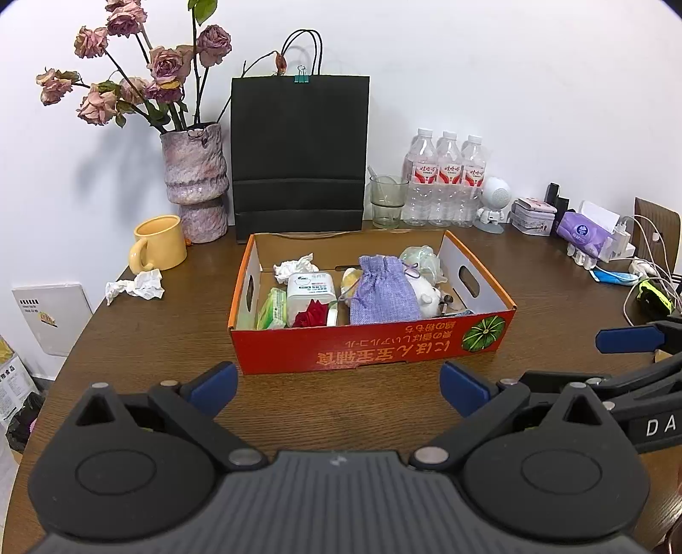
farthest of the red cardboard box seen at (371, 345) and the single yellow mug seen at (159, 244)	the single yellow mug
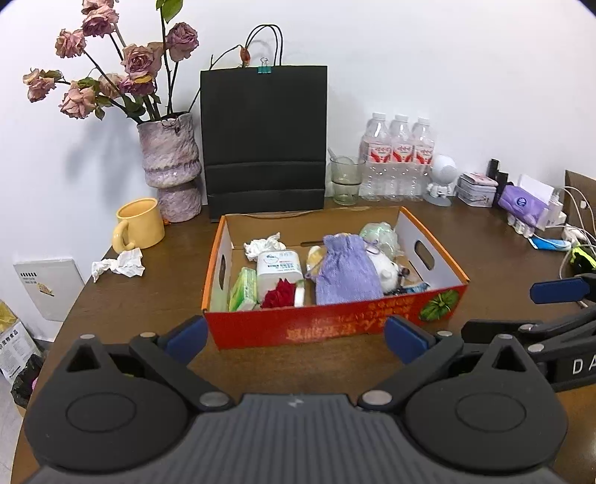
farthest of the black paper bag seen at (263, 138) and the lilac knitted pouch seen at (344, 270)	the black paper bag
